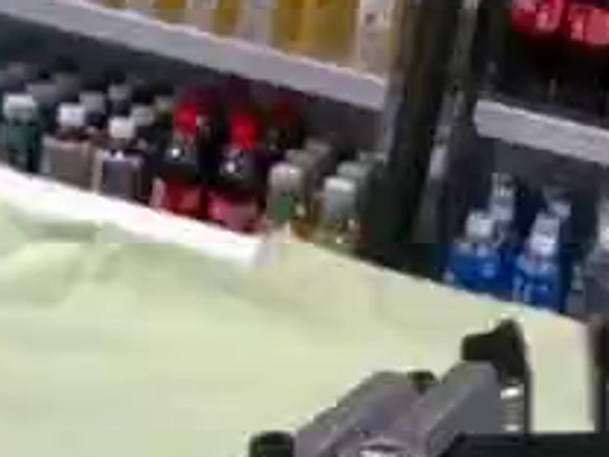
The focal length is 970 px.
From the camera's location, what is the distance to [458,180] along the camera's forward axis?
1.174m

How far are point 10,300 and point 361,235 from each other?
0.819 m

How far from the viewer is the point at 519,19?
1.114 meters

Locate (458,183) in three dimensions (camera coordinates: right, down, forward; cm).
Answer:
(18.8, -5.5, 117.9)

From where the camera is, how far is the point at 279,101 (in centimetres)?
142.8

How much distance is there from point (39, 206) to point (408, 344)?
0.188 meters

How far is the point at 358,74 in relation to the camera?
3.843 feet

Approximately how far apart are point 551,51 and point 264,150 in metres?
0.392

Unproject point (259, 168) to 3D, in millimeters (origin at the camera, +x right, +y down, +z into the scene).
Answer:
(-52, -77, 1279)

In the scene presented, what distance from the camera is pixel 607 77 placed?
3.690 feet

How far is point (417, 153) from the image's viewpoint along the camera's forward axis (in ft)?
3.636

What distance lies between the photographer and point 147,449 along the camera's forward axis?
330 millimetres

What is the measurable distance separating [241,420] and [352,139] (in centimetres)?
108.6

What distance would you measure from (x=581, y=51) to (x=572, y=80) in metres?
0.039

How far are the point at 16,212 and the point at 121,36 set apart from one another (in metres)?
0.813

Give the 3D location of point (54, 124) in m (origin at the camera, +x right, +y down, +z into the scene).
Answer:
(-0.318, -0.140, 1.376)

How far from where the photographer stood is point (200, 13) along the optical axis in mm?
1234

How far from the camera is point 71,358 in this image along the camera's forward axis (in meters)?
0.374
